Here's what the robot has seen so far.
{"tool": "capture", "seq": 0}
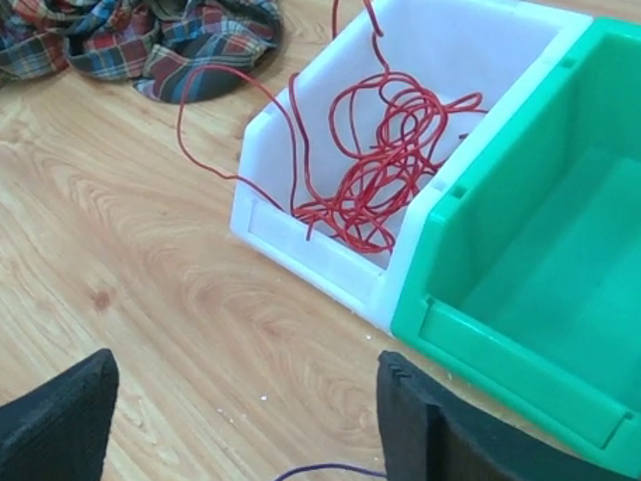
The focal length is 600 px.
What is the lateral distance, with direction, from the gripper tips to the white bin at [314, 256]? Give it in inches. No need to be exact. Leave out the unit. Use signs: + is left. -1
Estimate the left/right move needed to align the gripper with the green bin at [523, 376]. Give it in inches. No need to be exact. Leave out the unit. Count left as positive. -4
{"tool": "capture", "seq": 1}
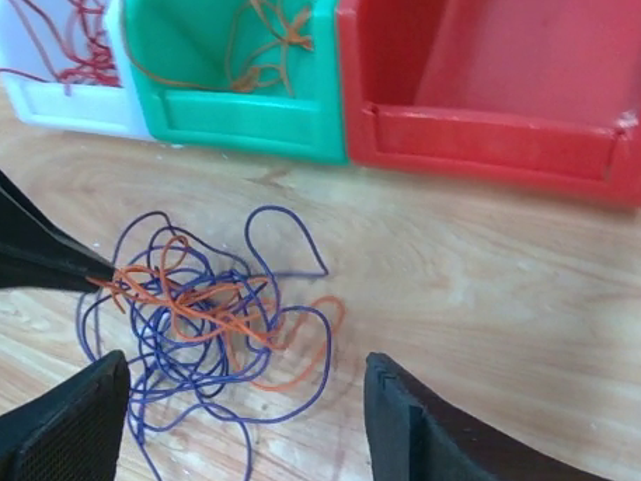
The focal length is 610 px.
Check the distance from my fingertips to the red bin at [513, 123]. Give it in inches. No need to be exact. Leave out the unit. 6
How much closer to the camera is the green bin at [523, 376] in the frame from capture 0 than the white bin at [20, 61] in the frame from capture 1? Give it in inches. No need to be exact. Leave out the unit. 4
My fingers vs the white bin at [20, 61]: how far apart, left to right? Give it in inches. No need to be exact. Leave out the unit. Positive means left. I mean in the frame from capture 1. 6
